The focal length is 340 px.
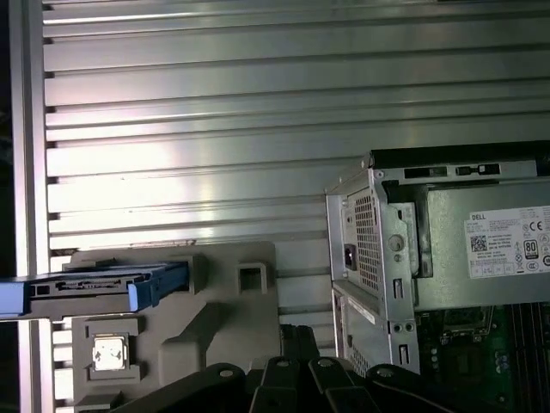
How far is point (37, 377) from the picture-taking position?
35.9cm

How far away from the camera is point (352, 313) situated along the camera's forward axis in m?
0.282

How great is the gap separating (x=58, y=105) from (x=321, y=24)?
1.020 feet

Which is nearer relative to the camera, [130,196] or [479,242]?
[479,242]

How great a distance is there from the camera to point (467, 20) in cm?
39.1

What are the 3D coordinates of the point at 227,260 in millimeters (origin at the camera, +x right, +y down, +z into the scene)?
(-51, 52, 363)

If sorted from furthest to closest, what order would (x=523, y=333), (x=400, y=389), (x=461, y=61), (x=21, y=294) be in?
(x=461, y=61) → (x=523, y=333) → (x=21, y=294) → (x=400, y=389)

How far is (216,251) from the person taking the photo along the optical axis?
1.194 feet

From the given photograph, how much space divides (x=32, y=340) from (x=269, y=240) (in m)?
0.275

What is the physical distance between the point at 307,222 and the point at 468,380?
0.234 meters

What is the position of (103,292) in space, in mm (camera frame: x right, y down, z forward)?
(-108, 51, 212)

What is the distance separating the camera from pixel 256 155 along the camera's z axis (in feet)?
1.235

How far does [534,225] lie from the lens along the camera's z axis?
217 millimetres

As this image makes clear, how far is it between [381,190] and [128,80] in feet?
1.040

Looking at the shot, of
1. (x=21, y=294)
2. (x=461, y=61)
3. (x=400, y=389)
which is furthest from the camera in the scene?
(x=461, y=61)

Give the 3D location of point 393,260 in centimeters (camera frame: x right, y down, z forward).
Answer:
(6.9, 2.9, 19.9)

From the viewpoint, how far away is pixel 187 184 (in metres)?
0.373

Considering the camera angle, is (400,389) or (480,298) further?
(480,298)

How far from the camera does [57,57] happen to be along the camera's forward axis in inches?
14.86

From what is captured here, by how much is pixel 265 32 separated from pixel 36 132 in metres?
0.280

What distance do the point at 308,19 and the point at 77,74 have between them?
0.882 ft

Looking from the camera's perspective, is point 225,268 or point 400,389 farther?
point 225,268

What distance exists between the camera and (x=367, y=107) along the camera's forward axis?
1.254 feet
